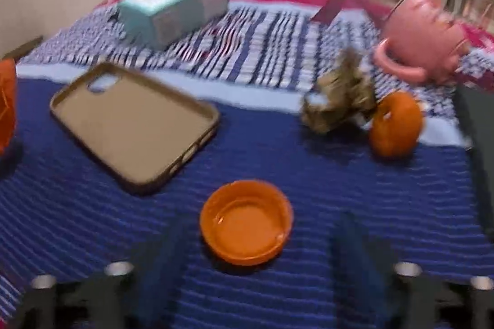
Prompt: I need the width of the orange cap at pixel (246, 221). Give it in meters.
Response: 0.041 meters

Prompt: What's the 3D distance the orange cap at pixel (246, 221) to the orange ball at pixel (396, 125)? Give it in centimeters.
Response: 9.9 centimeters

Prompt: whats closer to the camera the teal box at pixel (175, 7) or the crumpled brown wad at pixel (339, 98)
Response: the crumpled brown wad

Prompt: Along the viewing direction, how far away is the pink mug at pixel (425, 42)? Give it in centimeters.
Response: 19.6 centimeters

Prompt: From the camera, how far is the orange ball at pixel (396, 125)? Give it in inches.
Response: 5.8 inches

